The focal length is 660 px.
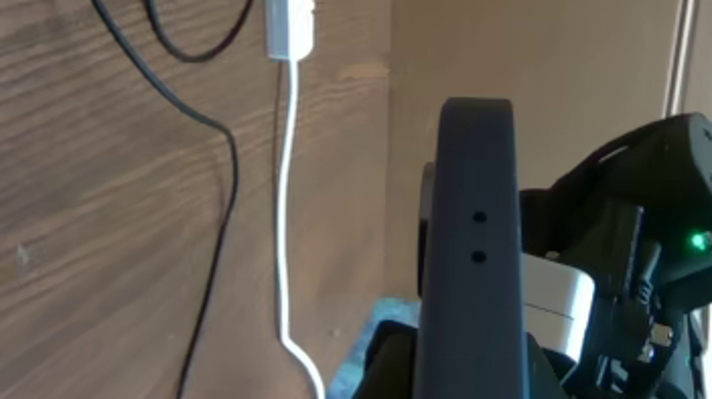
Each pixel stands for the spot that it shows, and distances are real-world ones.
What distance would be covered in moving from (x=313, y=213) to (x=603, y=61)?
0.484 metres

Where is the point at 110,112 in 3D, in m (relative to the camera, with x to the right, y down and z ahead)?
(-0.150, -0.055, 0.425)

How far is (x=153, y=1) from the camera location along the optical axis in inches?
17.35

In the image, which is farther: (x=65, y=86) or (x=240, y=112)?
(x=240, y=112)

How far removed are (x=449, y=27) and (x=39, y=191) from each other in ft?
2.383

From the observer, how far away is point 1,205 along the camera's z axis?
357 mm

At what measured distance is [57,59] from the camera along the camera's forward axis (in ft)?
1.236

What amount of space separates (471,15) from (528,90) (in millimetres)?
143

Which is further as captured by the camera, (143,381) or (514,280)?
(143,381)

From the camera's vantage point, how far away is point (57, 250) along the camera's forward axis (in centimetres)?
40.1

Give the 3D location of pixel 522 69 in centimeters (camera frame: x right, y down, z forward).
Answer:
(25.3, -19.7, 96.8)

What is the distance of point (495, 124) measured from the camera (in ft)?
0.330

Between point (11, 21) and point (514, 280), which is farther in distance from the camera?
point (11, 21)

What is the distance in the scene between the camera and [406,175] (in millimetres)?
1091

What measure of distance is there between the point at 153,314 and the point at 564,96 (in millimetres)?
689

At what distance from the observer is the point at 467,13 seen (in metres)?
0.966

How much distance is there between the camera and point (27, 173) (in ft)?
1.216

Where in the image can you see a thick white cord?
[282,237]
